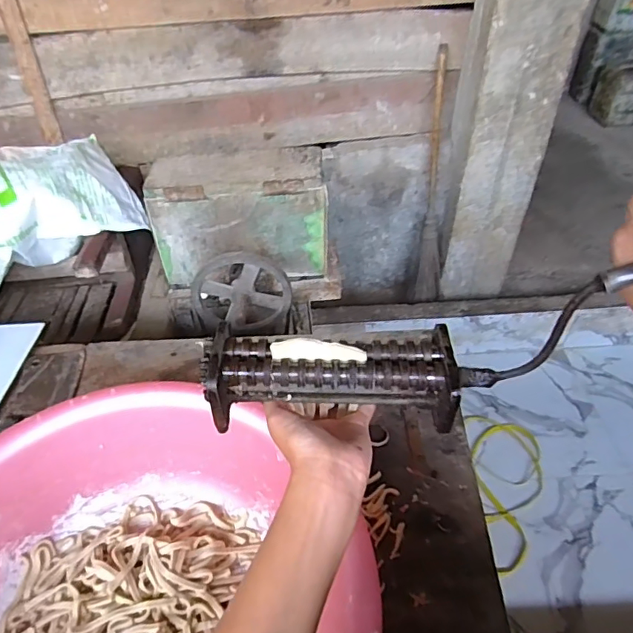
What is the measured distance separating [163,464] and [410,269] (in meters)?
1.610

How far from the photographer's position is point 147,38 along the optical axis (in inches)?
58.43

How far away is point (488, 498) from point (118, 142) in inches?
61.26

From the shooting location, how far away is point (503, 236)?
1770mm

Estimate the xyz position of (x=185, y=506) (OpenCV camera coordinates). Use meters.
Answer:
(-0.145, 0.211, 0.541)

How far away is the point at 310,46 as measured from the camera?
1.564 m

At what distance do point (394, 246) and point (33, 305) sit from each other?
126.0cm

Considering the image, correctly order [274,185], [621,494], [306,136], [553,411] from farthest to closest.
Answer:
[306,136] → [553,411] → [621,494] → [274,185]

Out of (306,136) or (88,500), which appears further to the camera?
(306,136)

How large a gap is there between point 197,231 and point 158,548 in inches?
26.50

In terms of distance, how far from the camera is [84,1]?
4.579 feet

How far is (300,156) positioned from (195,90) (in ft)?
2.637

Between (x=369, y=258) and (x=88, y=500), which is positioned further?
(x=369, y=258)

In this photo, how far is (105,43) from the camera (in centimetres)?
147.6

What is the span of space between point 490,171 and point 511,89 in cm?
24.6

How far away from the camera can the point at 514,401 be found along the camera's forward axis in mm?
1610

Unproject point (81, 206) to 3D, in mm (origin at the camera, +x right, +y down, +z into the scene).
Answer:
(-581, -267, 1227)

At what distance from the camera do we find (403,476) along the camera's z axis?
55.6 centimetres

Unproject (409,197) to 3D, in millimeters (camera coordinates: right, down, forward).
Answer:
(329, -418, 1831)

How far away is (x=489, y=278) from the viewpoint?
6.229 feet

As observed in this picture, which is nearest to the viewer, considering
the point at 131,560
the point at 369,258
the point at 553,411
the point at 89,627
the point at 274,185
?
the point at 89,627

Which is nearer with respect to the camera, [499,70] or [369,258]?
[499,70]

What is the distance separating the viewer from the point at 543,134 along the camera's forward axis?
5.008 ft
